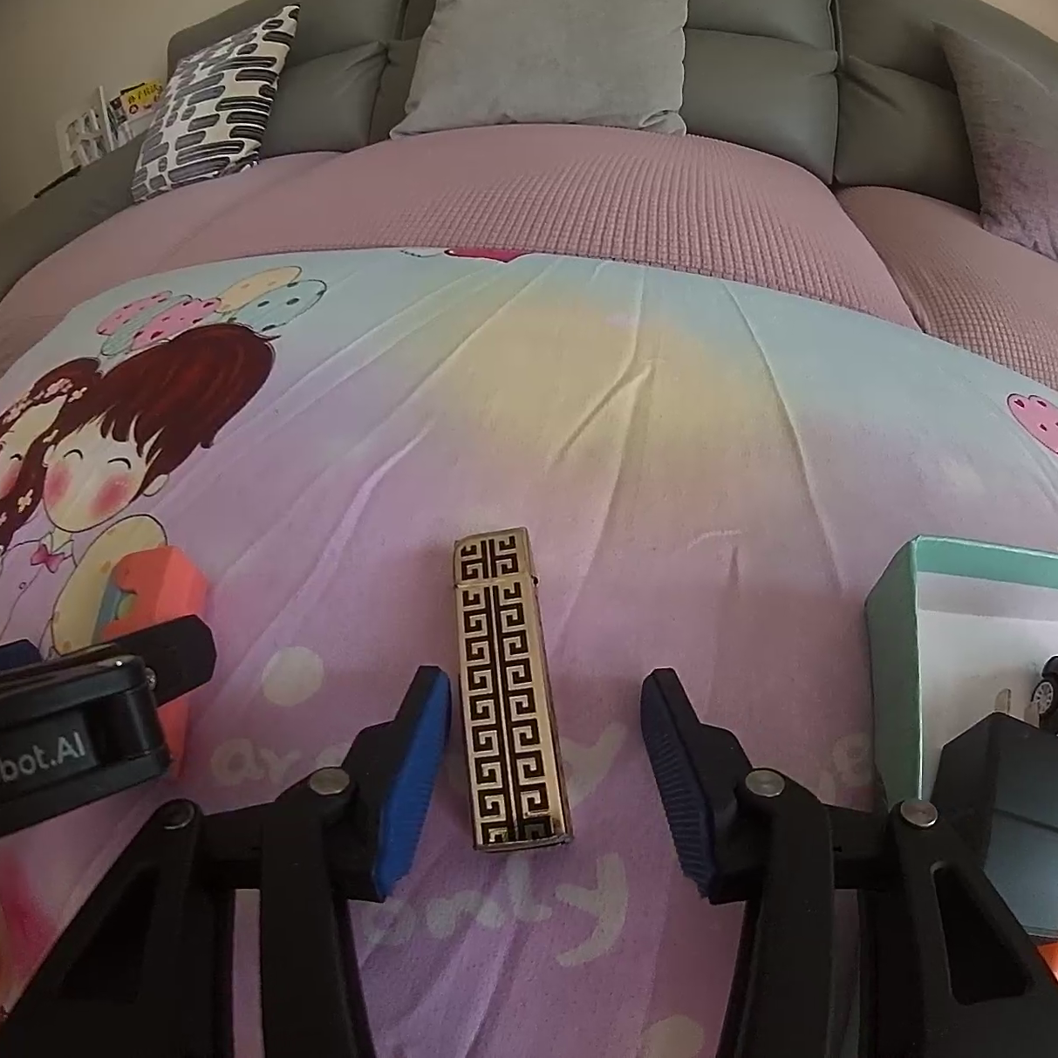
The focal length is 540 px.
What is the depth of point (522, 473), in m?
0.17
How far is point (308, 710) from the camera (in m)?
0.13
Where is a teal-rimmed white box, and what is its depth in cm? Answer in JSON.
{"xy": [893, 623], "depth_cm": 11.0}
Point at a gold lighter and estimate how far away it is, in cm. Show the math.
Position in the image: (509, 692)
Edge pixels: (461, 695), (548, 685)
Span in pixels = sqrt((548 - 461)^2 + (695 - 685)^2) = 88 px
Real span: about 2.0 cm
Distance = focal length * real span / span in pixels = 540 * 2.0 / 88 = 12.3 cm
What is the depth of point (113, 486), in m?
0.18
